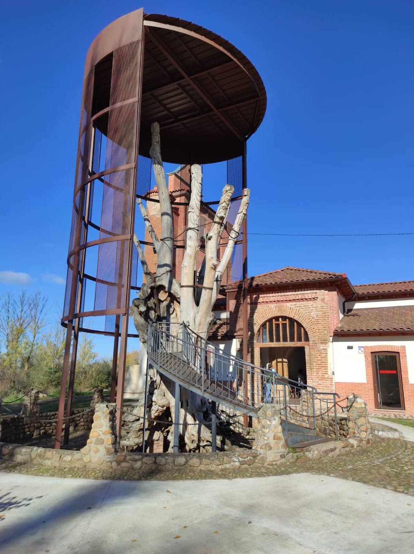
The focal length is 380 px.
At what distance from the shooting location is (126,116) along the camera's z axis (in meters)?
9.05

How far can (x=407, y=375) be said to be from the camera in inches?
530

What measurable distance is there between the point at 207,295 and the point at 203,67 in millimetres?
6493

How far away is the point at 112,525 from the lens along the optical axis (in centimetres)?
399

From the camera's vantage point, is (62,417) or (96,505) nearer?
(96,505)

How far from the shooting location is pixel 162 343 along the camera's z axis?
10484 millimetres

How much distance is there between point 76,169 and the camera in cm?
1050

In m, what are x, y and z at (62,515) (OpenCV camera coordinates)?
(-1.64, 2.70, 4.25)

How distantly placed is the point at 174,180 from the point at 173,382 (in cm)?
1423

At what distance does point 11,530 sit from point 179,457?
2804mm

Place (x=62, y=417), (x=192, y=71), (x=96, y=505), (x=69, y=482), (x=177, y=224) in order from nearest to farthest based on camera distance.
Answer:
1. (x=96, y=505)
2. (x=69, y=482)
3. (x=62, y=417)
4. (x=192, y=71)
5. (x=177, y=224)

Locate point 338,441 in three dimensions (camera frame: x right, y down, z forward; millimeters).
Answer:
(2696, 3365, 7695)

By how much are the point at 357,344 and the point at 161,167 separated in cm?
970

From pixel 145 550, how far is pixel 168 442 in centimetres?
742

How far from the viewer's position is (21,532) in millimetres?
3816

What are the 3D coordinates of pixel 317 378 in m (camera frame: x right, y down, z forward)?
(4.27, 3.88, 14.43)

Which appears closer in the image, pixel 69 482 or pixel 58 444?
pixel 69 482

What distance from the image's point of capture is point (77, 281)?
30.2 feet

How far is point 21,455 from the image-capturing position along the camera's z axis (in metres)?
6.53

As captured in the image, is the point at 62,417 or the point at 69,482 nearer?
the point at 69,482

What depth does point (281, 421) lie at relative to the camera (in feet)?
24.4

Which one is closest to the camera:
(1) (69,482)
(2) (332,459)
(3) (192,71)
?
(1) (69,482)

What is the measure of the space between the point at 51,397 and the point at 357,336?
593 inches
